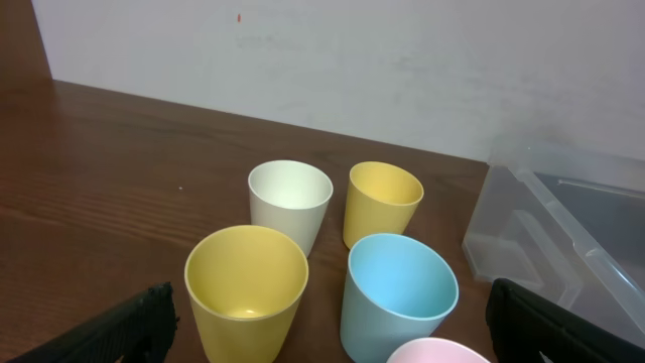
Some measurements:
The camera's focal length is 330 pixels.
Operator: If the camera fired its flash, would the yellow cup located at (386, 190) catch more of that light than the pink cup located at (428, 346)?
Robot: no
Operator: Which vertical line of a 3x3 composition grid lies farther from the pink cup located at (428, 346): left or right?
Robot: left
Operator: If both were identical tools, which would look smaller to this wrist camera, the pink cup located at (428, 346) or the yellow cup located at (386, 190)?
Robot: the yellow cup
